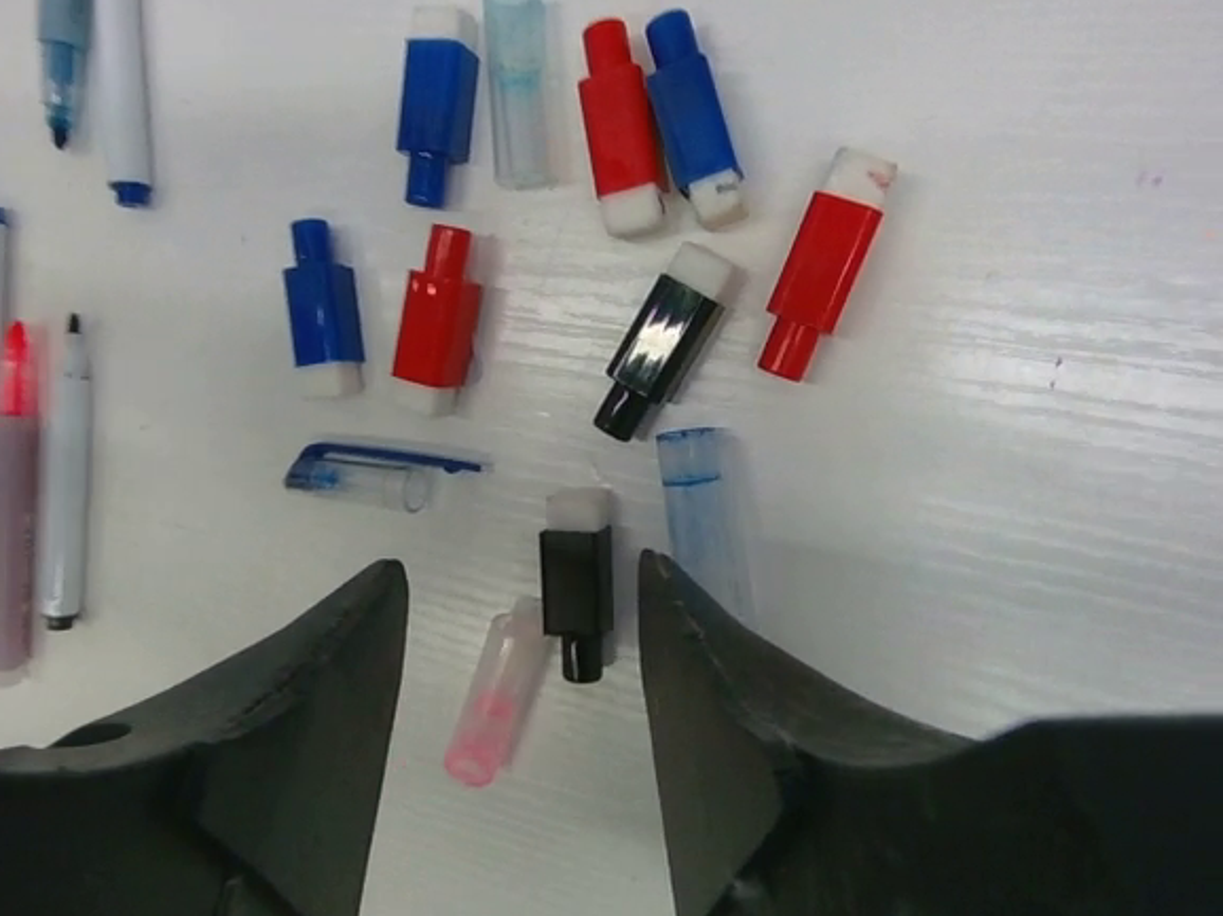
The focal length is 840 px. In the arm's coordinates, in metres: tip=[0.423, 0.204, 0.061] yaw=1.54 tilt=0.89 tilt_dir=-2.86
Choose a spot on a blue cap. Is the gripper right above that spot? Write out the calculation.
Blue cap: pixel (688, 113)
Spot straight below the gripper: (569, 554)
Gap right in the image ≈ 0.026 m
Gap up in the image ≈ 0.085 m
Image right, in the arm's axes = (cos(yaw), sin(yaw)) = (cos(1.54), sin(1.54)) = (0.031, 1.000)
Image up, in the arm's axes = (-sin(yaw), cos(yaw)) = (-1.000, 0.031)
Move = gap right * image right + gap up * image up = 0.026 * (0.031, 1.000) + 0.085 * (-1.000, 0.031) = (-0.084, 0.029) m
Target = tip + move = (0.423, 0.204) + (-0.084, 0.029) = (0.339, 0.233) m
Length of the move = sqrt((-0.084)^2 + 0.029^2) = 0.089 m
Lined up (within 0.02 m)? 0.089 >= 0.02, so no
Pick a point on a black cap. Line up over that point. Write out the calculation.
Black cap: pixel (623, 409)
Spot straight below the gripper: (569, 554)
Gap right in the image ≈ 0.012 m
Gap up in the image ≈ 0.030 m
Image right, in the arm's axes = (cos(yaw), sin(yaw)) = (cos(1.54), sin(1.54)) = (0.031, 1.000)
Image up, in the arm's axes = (-sin(yaw), cos(yaw)) = (-1.000, 0.031)
Move = gap right * image right + gap up * image up = 0.012 * (0.031, 1.000) + 0.030 * (-1.000, 0.031) = (-0.030, 0.013) m
Target = tip + move = (0.423, 0.204) + (-0.030, 0.013) = (0.393, 0.217) m
Length of the move = sqrt((-0.030)^2 + 0.013^2) = 0.033 m
Lined up before moving (within 0.02 m)? 0.033 >= 0.02, so no
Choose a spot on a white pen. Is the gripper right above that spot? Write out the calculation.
White pen: pixel (68, 428)
Spot straight below the gripper: (569, 554)
Gap right in the image ≈ -0.147 m
Gap up in the image ≈ 0.028 m
Image right, in the arm's axes = (cos(yaw), sin(yaw)) = (cos(1.54), sin(1.54)) = (0.031, 1.000)
Image up, in the arm's axes = (-sin(yaw), cos(yaw)) = (-1.000, 0.031)
Move = gap right * image right + gap up * image up = -0.147 * (0.031, 1.000) + 0.028 * (-1.000, 0.031) = (-0.033, -0.146) m
Target = tip + move = (0.423, 0.204) + (-0.033, -0.146) = (0.390, 0.058) m
Length of the move = sqrt((-0.033)^2 + (-0.146)^2) = 0.150 m
Lined up (within 0.02 m)? 0.150 >= 0.02, so no
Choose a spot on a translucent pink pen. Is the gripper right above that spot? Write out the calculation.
Translucent pink pen: pixel (11, 491)
Spot straight below the gripper: (569, 554)
Gap right in the image ≈ -0.167 m
Gap up in the image ≈ 0.011 m
Image right, in the arm's axes = (cos(yaw), sin(yaw)) = (cos(1.54), sin(1.54)) = (0.031, 1.000)
Image up, in the arm's axes = (-sin(yaw), cos(yaw)) = (-1.000, 0.031)
Move = gap right * image right + gap up * image up = -0.167 * (0.031, 1.000) + 0.011 * (-1.000, 0.031) = (-0.016, -0.167) m
Target = tip + move = (0.423, 0.204) + (-0.016, -0.167) = (0.407, 0.037) m
Length of the move = sqrt((-0.016)^2 + (-0.167)^2) = 0.168 m
Lined up (within 0.02 m)? 0.168 >= 0.02, so no
